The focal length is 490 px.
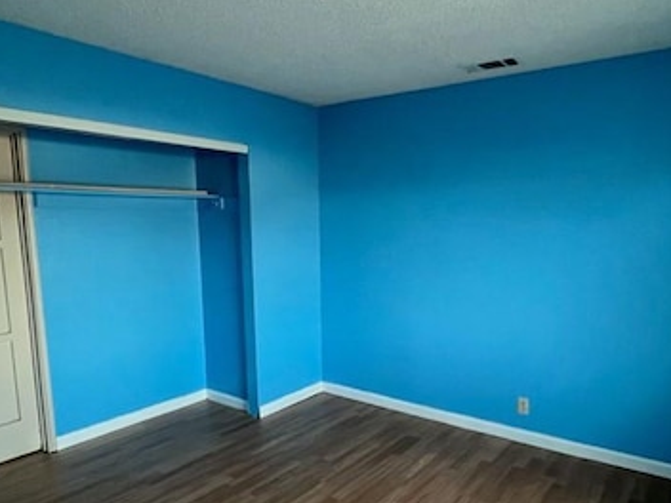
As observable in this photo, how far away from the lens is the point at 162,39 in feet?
8.71

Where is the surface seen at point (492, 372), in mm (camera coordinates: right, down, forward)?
(1128, 874, 3363)

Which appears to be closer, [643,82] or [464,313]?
[643,82]

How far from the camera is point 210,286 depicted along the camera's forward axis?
412 centimetres

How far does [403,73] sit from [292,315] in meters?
2.01

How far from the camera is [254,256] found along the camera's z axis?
145 inches

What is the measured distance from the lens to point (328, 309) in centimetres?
428

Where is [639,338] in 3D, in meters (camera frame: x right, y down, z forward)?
(1.80, 0.52, 2.76)

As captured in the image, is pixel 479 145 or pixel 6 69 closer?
pixel 6 69

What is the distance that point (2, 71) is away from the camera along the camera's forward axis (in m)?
2.45

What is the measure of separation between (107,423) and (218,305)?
3.89 feet

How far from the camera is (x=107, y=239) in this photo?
141 inches

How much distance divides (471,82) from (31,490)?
372 cm

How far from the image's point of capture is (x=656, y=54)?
8.89 ft

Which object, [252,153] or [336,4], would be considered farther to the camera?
[252,153]

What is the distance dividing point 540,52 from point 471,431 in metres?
2.52

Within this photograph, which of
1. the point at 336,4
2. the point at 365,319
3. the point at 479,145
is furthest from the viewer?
the point at 365,319

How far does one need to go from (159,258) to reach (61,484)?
1.69m

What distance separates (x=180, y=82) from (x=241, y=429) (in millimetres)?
2407

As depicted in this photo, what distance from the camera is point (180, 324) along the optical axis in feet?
13.2

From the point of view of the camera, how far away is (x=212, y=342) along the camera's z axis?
13.6 ft

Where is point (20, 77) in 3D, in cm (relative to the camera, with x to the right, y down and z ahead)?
(-150, -81, 251)

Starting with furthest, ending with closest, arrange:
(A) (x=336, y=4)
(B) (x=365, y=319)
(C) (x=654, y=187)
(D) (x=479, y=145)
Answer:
1. (B) (x=365, y=319)
2. (D) (x=479, y=145)
3. (C) (x=654, y=187)
4. (A) (x=336, y=4)
